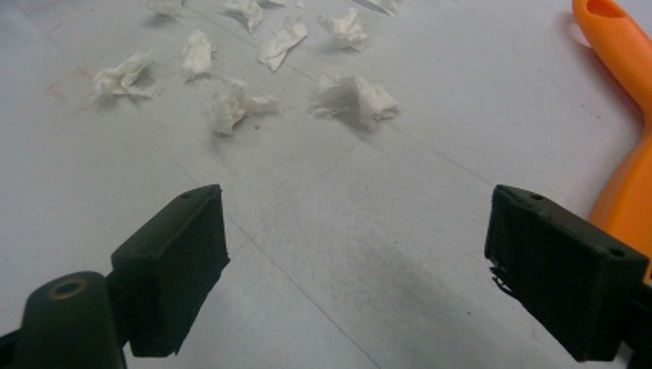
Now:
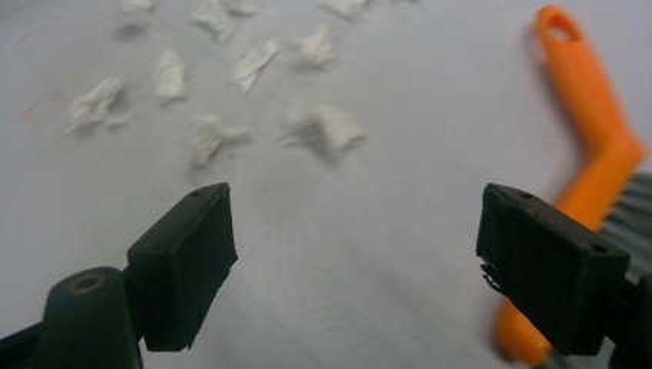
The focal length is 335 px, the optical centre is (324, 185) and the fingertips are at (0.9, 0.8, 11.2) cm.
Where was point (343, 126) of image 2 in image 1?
[377, 96]
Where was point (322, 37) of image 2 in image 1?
[353, 18]
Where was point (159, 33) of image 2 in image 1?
[189, 21]
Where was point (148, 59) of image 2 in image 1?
[176, 42]
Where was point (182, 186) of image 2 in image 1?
[202, 155]
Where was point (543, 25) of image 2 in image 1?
[580, 6]
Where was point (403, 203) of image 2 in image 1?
[444, 173]
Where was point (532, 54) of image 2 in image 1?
[571, 36]
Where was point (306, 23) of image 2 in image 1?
[337, 11]
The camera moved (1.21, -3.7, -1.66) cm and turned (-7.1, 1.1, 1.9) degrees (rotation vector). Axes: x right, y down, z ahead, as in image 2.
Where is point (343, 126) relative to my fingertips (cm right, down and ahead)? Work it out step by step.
Match in image 1: (377, 96)
Lens distortion: small
Without the rotation = (377, 96) rotated by (7.1, -1.1, -1.9) degrees = (369, 48)
Shift in y = 48 − 126 = -78 px
Pixels from centre = 48 − 185 = -137 px
Depth = (focal length × move down − pixels from centre × move ahead) / shift = (335 × (-3.7) − (-137) × (-1.66)) / (-78) = (-1239.5 − 227.42) / (-78) = -1466.92 / (-78) = 18.8 cm
Right of the camera = (x − centre x) × depth / focal length = (343 − 324) × 18.8 / 335 = 1.1 cm
Down from the camera = (y − centre y) × depth / focal length = (126 − 185) × 18.8 / 335 = -3.3 cm
Offset = (right, down, depth) − fingertips = (1.1, -3.3, 18.8) − (0.9, 0.8, 11.2) = (0.2, -4.1, 7.6) cm
Between the fingers? no
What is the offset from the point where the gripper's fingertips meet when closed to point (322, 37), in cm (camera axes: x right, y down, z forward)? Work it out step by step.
Match in image 1: (353, 18)
Lens distortion: small
Without the rotation = (353, 18) rotated by (7.1, -1.1, -1.9) degrees = (342, -38)
Shift in y = -38 − 37 = -75 px
Pixels from centre = -38 − 185 = -223 px
Depth = (focal length × move down − pixels from centre × move ahead) / shift = (335 × (-3.7) − (-223) × (-1.66)) / (-75) = (-1239.5 − 370.18) / (-75) = -1609.68 / (-75) = 21.5 cm
Right of the camera = (x − centre x) × depth / focal length = (322 − 324) × 21.5 / 335 = -0.1 cm
Down from the camera = (y − centre y) × depth / focal length = (37 − 185) × 21.5 / 335 = -9.5 cm
Offset = (right, down, depth) − fingertips = (-0.1, -9.5, 21.5) − (0.9, 0.8, 11.2) = (-1.0, -10.3, 10.3) cm
Between the fingers? no
